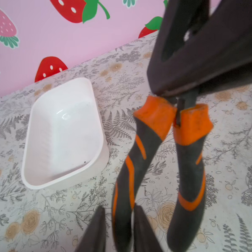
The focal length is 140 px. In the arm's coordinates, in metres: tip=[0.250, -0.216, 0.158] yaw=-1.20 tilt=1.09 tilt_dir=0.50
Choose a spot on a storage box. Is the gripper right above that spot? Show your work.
Storage box: at (62, 130)
Where the gripper would land: (123, 210)
Error right in the picture: about -0.196 m
Error up in the picture: about 0.191 m
Picture right, in the arm's axes = (cos(yaw), sin(yaw)) = (cos(-1.20), sin(-1.20)) = (0.362, -0.932)
Picture up, in the arm's axes = (-sin(yaw), cos(yaw)) = (0.932, 0.362)
Move = error right * picture right + error up * picture up = -0.196 * (0.362, -0.932) + 0.191 * (0.932, 0.362) = (0.107, 0.252) m
Target = tip + move = (0.250, -0.216) + (0.107, 0.252) = (0.357, 0.036) m
Distance to move = sqrt(0.107^2 + 0.252^2) = 0.274 m
Lined up (within 0.02 m)? 0.274 >= 0.02, so no
